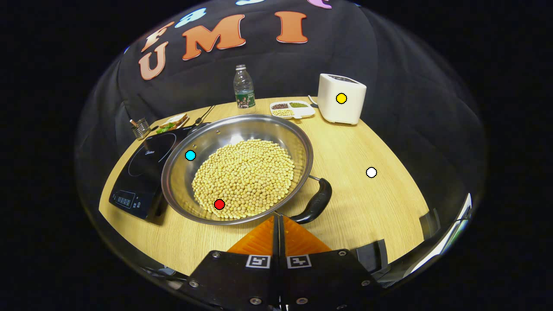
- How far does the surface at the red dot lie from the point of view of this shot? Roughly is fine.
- The distance between the lens and the surface at the red dot is 0.20 m.
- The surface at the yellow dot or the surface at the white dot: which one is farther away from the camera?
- Of the surface at the yellow dot and the surface at the white dot, the one farther from the camera is the surface at the yellow dot.
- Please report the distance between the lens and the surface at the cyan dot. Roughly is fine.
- Looking through the camera, the surface at the cyan dot is about 0.26 m away.
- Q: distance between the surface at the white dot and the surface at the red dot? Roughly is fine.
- The estimated distance from the surface at the red dot to the surface at the white dot is 0.31 m.
